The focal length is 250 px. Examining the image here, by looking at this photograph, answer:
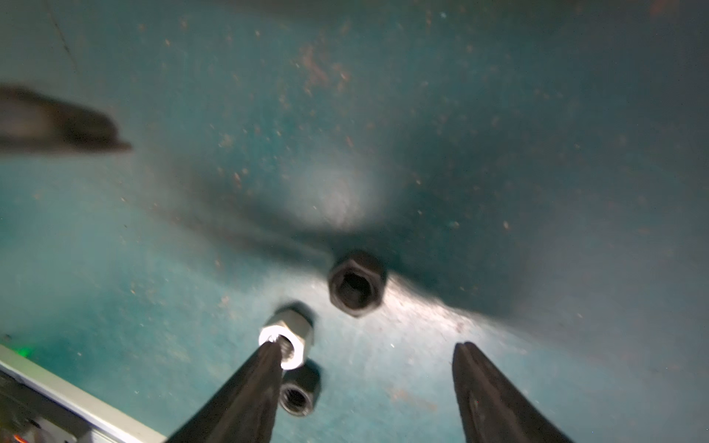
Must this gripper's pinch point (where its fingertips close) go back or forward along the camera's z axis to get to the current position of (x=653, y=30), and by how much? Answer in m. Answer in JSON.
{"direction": "back", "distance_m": 0.018}

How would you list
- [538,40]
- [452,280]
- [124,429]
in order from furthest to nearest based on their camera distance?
[124,429], [452,280], [538,40]

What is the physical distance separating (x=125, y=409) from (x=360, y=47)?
0.920 feet

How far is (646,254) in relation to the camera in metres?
0.092

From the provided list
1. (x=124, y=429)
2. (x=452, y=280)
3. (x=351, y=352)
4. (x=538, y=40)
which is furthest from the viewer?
(x=124, y=429)

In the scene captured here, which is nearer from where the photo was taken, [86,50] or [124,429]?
[86,50]

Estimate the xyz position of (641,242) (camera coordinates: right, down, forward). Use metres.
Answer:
(0.103, 0.009, 0.091)

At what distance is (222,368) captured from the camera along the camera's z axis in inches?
6.04

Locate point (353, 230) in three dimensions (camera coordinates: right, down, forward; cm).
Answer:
(-0.4, 0.6, 11.4)

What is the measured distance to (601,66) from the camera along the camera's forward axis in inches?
3.23

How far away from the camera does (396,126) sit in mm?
100

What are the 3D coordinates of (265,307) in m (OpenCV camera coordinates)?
(-0.053, 0.046, 0.135)

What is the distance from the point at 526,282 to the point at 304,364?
0.118 metres

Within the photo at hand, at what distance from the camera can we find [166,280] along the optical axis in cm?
14.6

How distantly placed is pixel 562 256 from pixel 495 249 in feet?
0.081

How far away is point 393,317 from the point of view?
0.393 ft

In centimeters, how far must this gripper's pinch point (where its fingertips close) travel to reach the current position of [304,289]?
4.7

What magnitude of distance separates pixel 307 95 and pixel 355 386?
138mm

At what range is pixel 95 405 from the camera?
0.194 meters

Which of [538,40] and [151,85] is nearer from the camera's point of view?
[538,40]

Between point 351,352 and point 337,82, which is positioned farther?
point 351,352

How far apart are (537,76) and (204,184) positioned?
0.149m

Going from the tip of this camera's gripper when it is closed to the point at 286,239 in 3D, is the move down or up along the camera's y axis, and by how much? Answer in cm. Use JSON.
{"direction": "up", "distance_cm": 4.0}

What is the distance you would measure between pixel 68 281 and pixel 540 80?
28.3 cm

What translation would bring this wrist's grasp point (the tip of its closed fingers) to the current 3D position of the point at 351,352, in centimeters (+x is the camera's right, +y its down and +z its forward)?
(-0.6, 1.6, 3.5)

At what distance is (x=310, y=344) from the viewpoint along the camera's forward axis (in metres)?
0.132

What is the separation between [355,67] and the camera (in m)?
0.098
